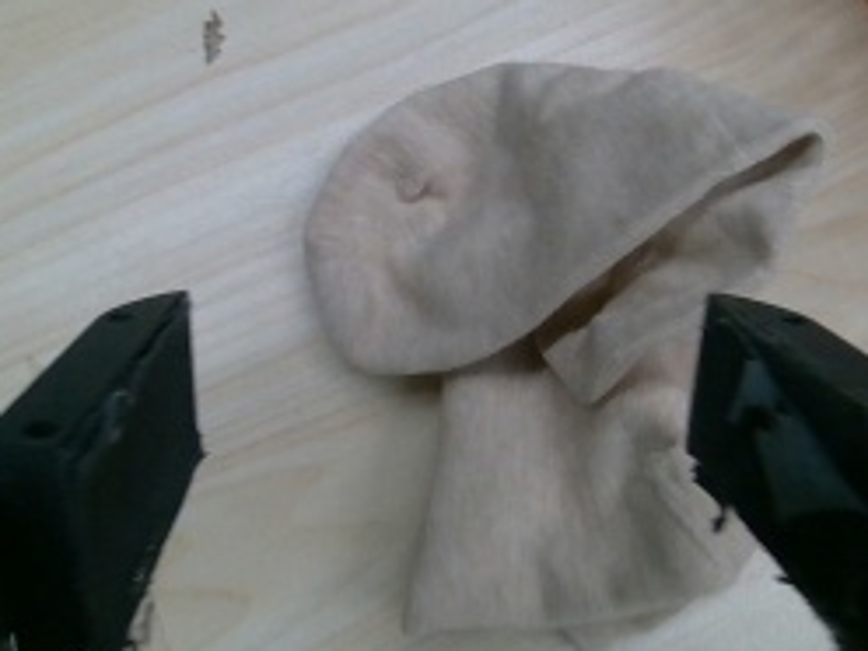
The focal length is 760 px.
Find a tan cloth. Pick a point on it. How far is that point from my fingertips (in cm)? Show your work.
Where the fingertips would meet: at (446, 355), depth ≈ 11.4 cm
Tan cloth: at (554, 197), depth ≈ 17.8 cm
Ahead = object depth - fingertip depth = 17.8 - 11.4 = 6.4 cm
Right of the fingertips ≈ 3.1 cm
Down from the fingertips ≈ -3.3 cm
Total distance = sqrt(ahead^2 + right^2 + down^2) = sqrt(6.4^2 + 3.1^2 + (-3.3)^2) = 7.8 cm
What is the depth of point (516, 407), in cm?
17.9
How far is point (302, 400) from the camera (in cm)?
19.8
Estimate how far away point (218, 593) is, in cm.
19.2
